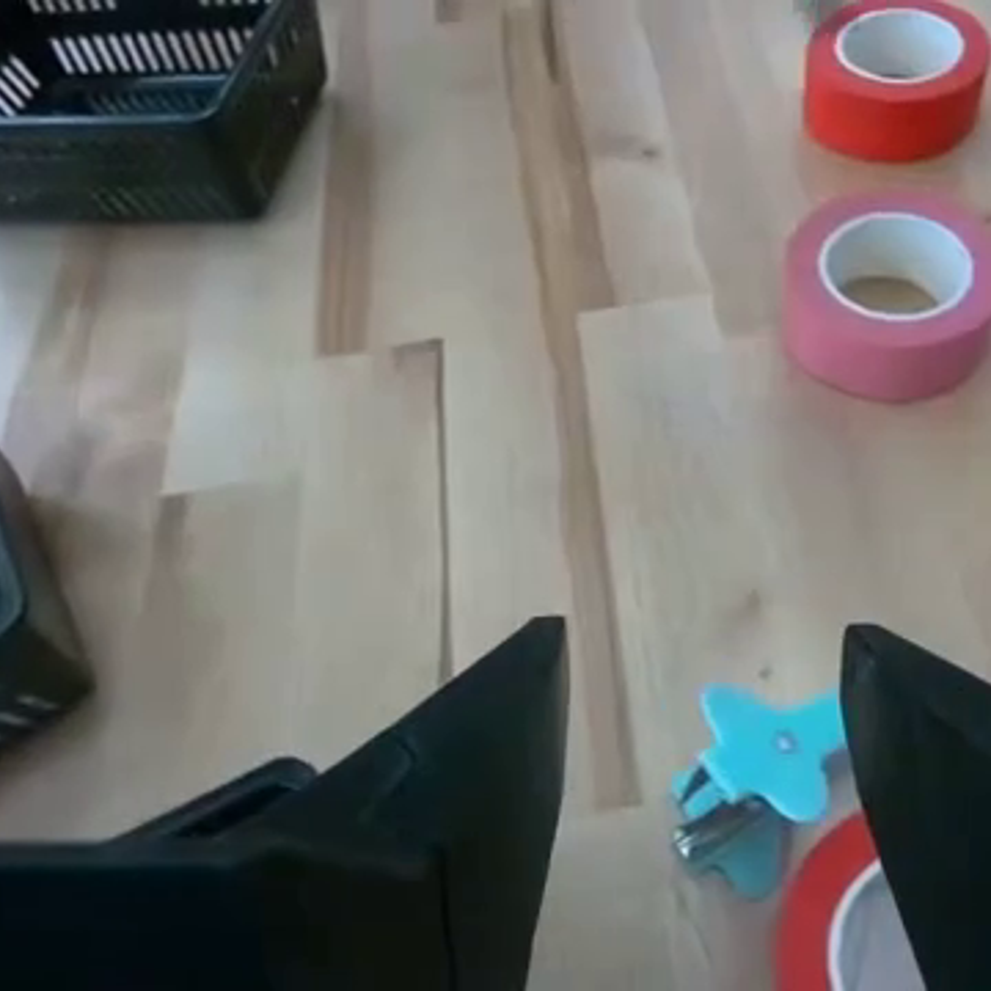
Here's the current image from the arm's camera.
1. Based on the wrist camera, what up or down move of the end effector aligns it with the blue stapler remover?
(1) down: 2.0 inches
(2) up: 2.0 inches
(1) down: 2.0 inches
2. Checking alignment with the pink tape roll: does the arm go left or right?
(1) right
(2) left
(1) right
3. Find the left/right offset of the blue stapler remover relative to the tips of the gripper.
Right: 0.6 inches.
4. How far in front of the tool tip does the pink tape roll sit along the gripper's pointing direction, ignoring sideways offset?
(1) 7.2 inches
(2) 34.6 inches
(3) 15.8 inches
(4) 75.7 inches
(1) 7.2 inches
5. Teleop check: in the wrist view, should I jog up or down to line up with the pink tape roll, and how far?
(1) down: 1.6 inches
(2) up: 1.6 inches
(2) up: 1.6 inches
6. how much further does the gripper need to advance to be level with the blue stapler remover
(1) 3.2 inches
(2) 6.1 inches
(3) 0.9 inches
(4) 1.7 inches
(4) 1.7 inches
